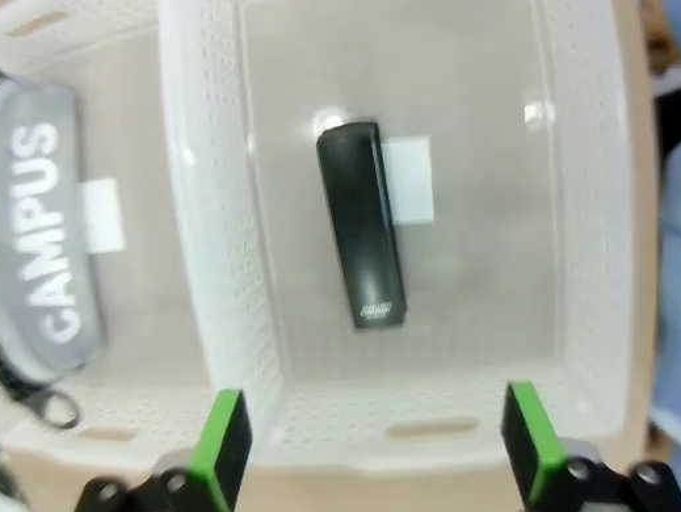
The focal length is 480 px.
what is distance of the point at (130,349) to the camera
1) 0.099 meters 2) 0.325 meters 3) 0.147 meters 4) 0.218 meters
2)
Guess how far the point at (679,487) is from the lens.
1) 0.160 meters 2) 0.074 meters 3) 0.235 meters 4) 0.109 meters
2)
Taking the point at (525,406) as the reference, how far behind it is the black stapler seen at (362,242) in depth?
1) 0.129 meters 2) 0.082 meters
1)
